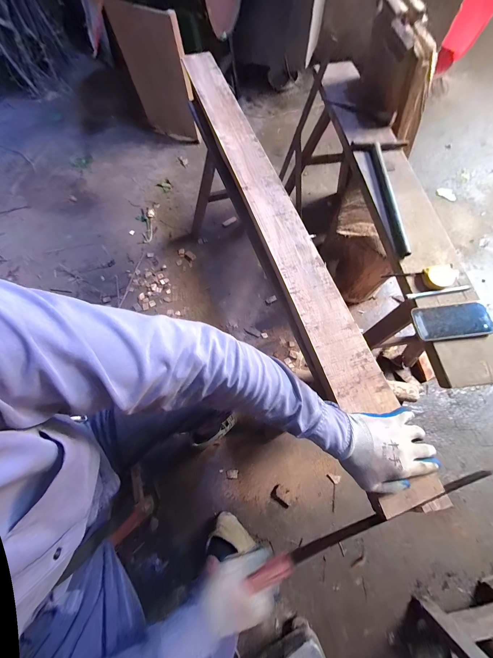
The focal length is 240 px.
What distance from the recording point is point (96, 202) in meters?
1.25

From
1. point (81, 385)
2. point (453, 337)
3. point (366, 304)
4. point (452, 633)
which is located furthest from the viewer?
point (366, 304)

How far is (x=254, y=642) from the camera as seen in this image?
0.65 metres

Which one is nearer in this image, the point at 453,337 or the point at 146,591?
the point at 453,337

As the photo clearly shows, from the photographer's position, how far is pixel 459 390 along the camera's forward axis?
3.125ft

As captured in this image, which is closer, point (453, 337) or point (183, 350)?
point (183, 350)

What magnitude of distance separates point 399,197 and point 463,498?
98.9 cm

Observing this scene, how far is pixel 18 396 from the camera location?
0.17 m

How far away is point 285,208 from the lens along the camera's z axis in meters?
0.58

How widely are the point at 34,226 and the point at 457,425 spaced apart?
218.3cm

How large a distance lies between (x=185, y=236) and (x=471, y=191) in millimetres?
1619

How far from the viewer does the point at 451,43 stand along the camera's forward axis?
1.65m

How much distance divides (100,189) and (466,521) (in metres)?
2.11

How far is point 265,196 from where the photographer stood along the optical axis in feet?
1.96

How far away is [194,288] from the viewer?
3.591 ft

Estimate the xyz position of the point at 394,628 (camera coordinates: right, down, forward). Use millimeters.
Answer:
(398, 804, 637)

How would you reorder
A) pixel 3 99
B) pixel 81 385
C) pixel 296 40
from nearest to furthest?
pixel 81 385 < pixel 296 40 < pixel 3 99

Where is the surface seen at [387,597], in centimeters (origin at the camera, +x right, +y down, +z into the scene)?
(38.7, 73.7, 65.1)

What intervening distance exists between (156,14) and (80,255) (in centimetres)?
111.2

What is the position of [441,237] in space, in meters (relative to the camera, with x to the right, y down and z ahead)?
(0.498, -0.233, 0.604)

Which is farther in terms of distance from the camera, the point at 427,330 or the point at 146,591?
the point at 146,591

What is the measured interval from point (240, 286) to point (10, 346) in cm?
94.8

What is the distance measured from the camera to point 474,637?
1.901 ft
